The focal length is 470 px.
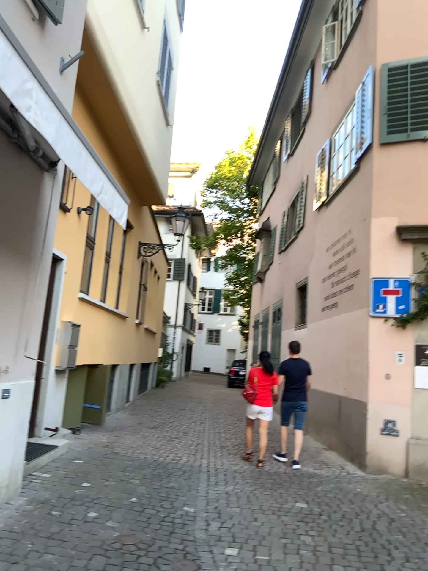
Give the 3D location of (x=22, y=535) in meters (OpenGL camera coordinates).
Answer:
(-1.35, -1.81, -3.36)

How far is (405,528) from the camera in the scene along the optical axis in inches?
172

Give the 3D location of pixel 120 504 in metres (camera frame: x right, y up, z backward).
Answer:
(-0.83, -2.01, -4.24)

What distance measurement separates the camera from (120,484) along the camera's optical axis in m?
4.78

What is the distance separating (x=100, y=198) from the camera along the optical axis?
369cm

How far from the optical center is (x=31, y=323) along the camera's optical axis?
4.19 m

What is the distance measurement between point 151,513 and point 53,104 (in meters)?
3.39

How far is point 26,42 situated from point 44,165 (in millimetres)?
995

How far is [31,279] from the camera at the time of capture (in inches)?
162

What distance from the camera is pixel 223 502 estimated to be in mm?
4609

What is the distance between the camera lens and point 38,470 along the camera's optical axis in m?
4.80

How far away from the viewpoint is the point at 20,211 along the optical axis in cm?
393

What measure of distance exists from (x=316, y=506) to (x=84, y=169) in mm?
3878

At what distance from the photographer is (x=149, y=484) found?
4.91 meters

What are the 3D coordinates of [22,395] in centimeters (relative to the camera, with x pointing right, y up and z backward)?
(-168, -101, -417)
